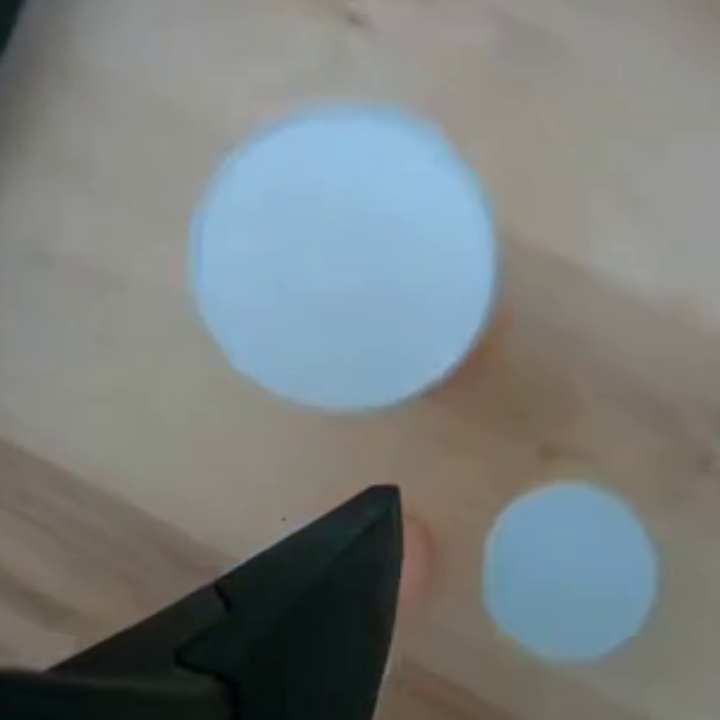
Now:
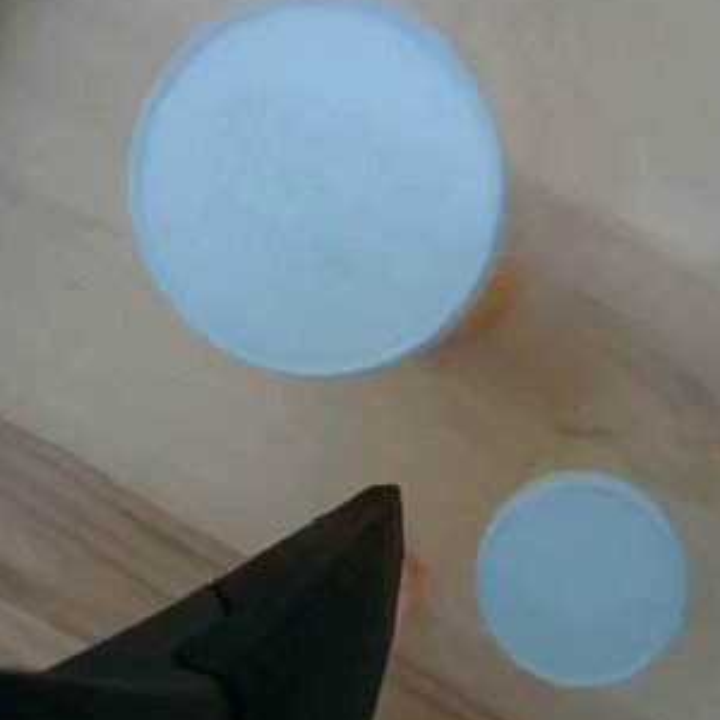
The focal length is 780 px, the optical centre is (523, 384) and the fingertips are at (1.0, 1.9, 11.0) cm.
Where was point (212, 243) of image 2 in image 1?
[262, 307]
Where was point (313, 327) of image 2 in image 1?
[347, 371]
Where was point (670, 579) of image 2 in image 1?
[643, 573]
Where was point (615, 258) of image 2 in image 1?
[586, 298]
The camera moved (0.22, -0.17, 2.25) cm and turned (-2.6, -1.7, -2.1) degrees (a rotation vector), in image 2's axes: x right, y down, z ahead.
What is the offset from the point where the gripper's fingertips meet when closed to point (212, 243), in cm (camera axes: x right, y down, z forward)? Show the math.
Same point in image 1: (262, 307)
Lens distortion: small
With the camera's turn undone = (262, 307) rotated by (2.6, 1.7, 2.1) degrees = (290, 263)
Parallax in x = 290 - 212 = 78 px
Pixels from centre = 290 - 523 = -233 px
Depth = (focal length × move right - pixels from centre × move ahead) / parallax = (780 × 0.22 - (-233) × 2.25) / 78 = (171.6 - (-524.25)) / 78 = 695.85 / 78 = 8.9 cm
Right of the camera = (x - centre x) × depth / focal length = (212 - 523) × 8.9 / 780 = -3.5 cm
Down from the camera = (y - centre y) × depth / focal length = (243 - 384) × 8.9 / 780 = -1.6 cm
From the fingertips = (right, down, depth) - fingertips = (-3.5, -1.6, 8.9) - (1.0, 1.9, 11.0) = (-4.5, -3.5, -2.1) cm
Between the fingers? no
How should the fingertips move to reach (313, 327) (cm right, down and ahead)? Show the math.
Same point in image 1: (347, 371)
Lens distortion: small
With the camera's turn undone = (347, 371) rotated by (2.6, 1.7, 2.1) degrees = (372, 330)
Parallax in x = 372 - 313 = 59 px
Pixels from centre = 372 - 523 = -151 px
Depth = (focal length × move right - pixels from centre × move ahead) / parallax = (780 × 0.22 - (-151) × 2.25) / 59 = (171.6 - (-339.75)) / 59 = 511.35 / 59 = 8.7 cm
Right of the camera = (x - centre x) × depth / focal length = (313 - 523) × 8.7 / 780 = -2.3 cm
Down from the camera = (y - centre y) × depth / focal length = (327 - 384) × 8.7 / 780 = -0.6 cm
From the fingertips = (right, down, depth) - fingertips = (-2.3, -0.6, 8.7) - (1.0, 1.9, 11.0) = (-3.3, -2.5, -2.3) cm
Between the fingers? no
